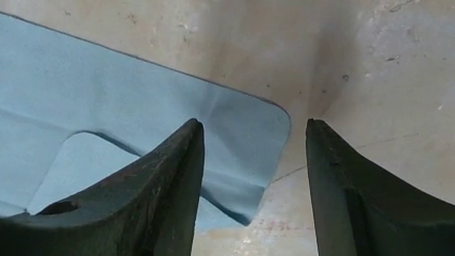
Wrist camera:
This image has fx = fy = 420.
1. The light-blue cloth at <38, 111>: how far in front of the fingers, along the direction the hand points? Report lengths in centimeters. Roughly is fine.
1 centimeter
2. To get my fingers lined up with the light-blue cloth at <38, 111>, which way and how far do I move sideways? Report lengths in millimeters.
left: 84 millimeters
